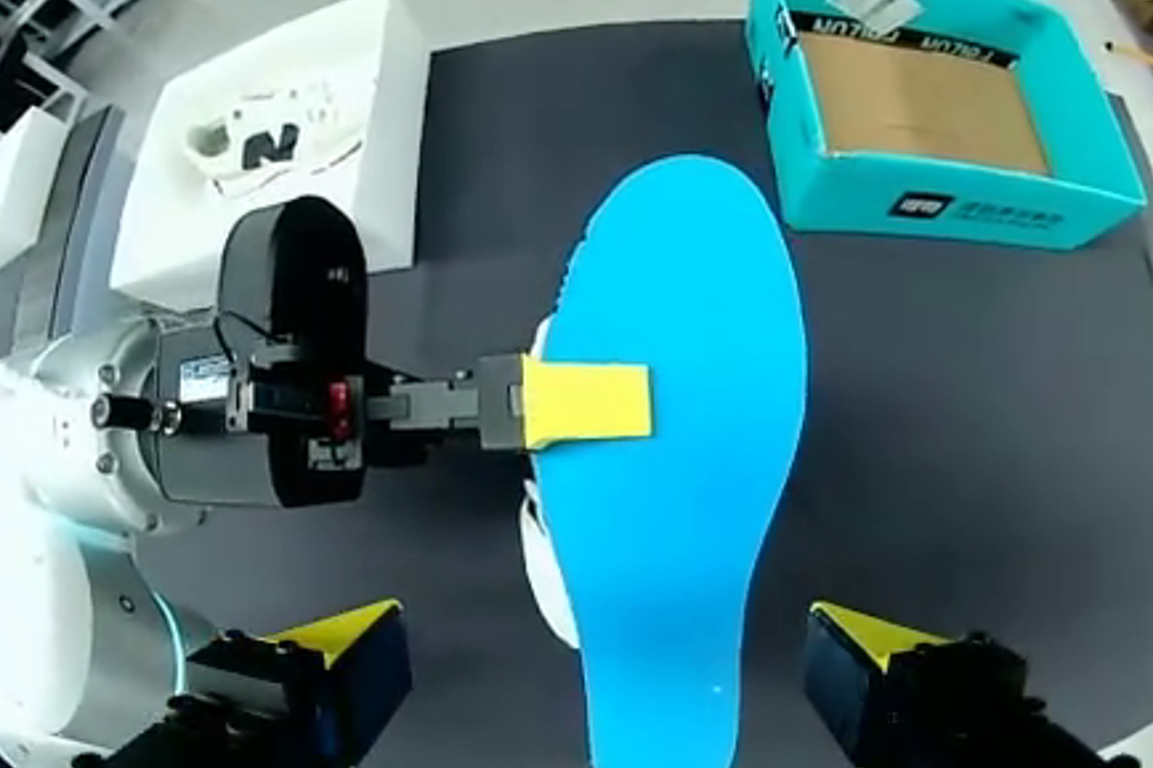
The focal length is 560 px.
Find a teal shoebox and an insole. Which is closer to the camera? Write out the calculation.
Teal shoebox: pixel (936, 107), depth ≈ 52.5 cm
Insole: pixel (678, 285), depth ≈ 17.6 cm
Comparison: 17.6 < 52.5
Closer to the camera: insole
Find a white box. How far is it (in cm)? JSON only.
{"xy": [365, 41], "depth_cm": 49.9}
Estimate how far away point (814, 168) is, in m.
0.41
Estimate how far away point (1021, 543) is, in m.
0.48
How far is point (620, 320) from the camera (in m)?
0.18
